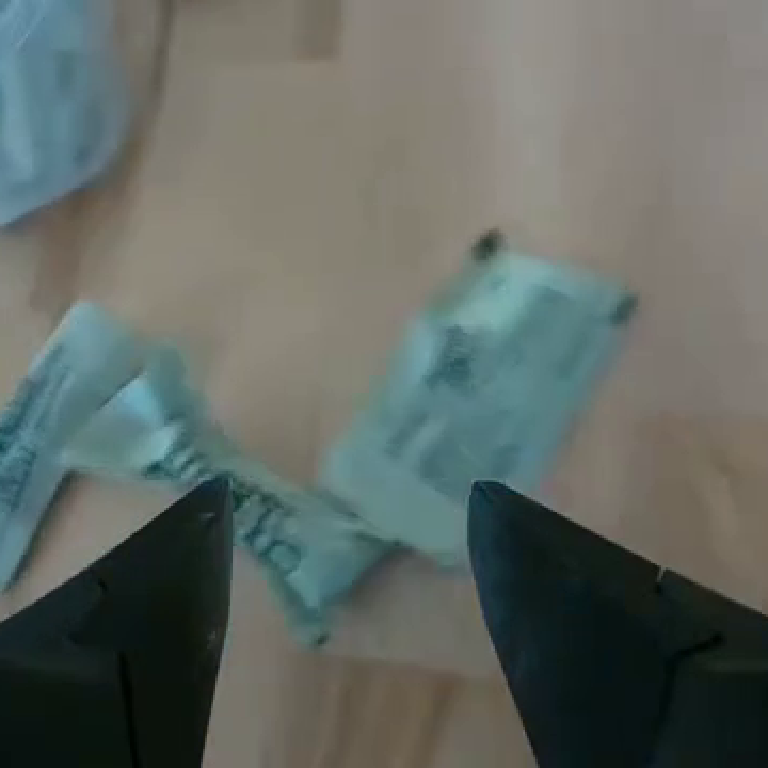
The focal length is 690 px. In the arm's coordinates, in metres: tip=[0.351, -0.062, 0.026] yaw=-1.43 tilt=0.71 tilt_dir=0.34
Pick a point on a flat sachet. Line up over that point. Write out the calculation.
Flat sachet: at (476, 385)
Spot straight below the gripper: (362, 529)
Offset right in the image ≈ 0.022 m
Offset up in the image ≈ 0.025 m
Image right, in the arm's axes = (cos(yaw), sin(yaw)) = (cos(-1.43), sin(-1.43)) = (0.140, -0.990)
Image up, in the arm's axes = (-sin(yaw), cos(yaw)) = (0.990, 0.140)
Move = offset right × image right + offset up × image up = 0.022 × (0.140, -0.990) + 0.025 × (0.990, 0.140) = (0.028, -0.018) m
Goal = tip + move = (0.351, -0.062) + (0.028, -0.018) = (0.379, -0.080) m
Distance to move = √(0.028² + (-0.018)²) = 0.033 m
Lined up to begin with (within 0.02 m)? 0.033 ≥ 0.02, so no
